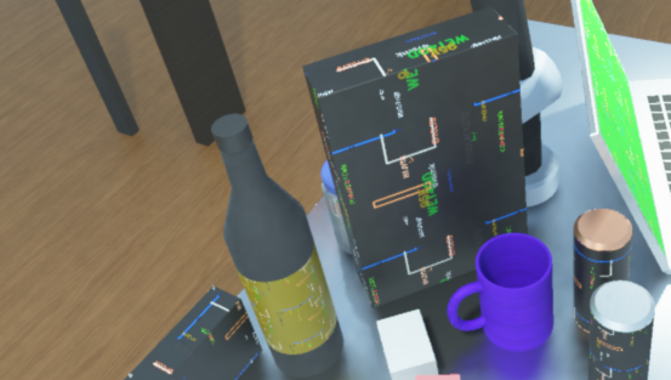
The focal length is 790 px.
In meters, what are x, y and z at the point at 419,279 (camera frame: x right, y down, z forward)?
(0.091, 0.098, 0.863)

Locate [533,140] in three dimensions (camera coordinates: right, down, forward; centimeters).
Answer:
(22.6, -5.7, 89.0)

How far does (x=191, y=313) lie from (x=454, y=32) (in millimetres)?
374

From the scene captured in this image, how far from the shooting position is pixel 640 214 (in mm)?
765

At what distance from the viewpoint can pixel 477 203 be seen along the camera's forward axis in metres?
0.815

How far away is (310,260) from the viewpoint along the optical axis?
2.417ft

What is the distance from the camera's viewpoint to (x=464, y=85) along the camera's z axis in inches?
28.12

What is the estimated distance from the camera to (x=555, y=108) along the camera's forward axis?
3.466ft

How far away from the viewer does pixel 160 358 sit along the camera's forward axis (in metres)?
0.768

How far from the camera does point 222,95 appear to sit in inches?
99.47

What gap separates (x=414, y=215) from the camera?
0.800m

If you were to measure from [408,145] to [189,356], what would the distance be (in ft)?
0.933

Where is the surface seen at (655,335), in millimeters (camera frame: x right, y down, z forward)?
(319, 145, 772)

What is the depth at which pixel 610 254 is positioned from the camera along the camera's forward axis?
0.700 m
